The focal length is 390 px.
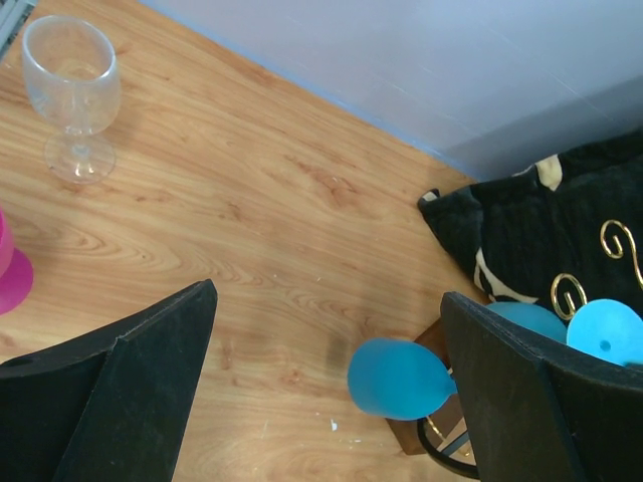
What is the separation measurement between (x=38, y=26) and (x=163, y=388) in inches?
12.37

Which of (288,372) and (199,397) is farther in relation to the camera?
(288,372)

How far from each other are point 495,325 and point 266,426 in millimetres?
426

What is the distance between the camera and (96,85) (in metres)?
0.296

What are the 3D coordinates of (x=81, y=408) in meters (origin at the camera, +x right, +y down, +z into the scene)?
(-0.045, 0.030, 0.071)

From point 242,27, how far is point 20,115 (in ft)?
0.969

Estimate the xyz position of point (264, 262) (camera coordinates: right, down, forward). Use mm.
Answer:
(-82, 24, 515)

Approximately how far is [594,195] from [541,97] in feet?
0.559

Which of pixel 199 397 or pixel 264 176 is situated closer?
pixel 199 397

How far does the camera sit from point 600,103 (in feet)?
1.903

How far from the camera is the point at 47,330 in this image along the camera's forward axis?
0.384m

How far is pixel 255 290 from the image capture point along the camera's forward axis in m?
0.500

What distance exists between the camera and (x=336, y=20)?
0.512 metres

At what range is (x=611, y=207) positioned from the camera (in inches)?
19.87

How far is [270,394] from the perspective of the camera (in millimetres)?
476

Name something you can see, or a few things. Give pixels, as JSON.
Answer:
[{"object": "clear glass", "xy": [71, 90]}]

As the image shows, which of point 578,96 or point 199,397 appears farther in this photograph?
point 578,96

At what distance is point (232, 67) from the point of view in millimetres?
568
